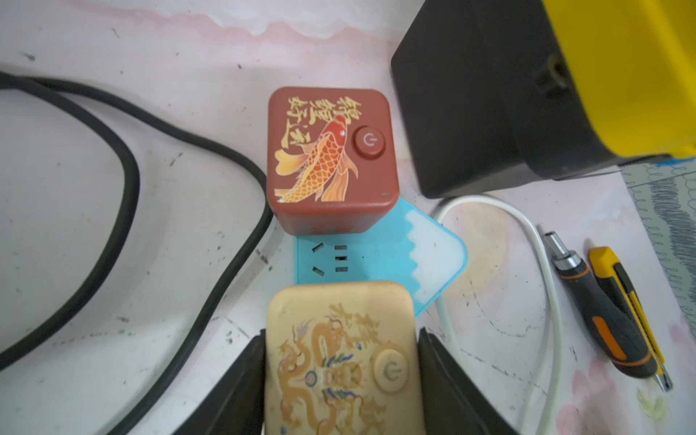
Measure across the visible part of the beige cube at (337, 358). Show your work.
Actual size ≈ 5.2 cm
Endpoints: (267, 358), (417, 358)
Size in pixels = 417 - 267 = 150 px
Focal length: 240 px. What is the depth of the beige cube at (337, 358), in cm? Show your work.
Distance = focal length * actual size / size in pixels = 240 * 5.2 / 150 = 8.3 cm
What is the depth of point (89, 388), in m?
0.128
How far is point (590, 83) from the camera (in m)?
0.098
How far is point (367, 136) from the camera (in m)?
0.103
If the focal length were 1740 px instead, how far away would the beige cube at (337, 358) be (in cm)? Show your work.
Distance = focal length * actual size / size in pixels = 1740 * 5.2 / 150 = 60.3 cm
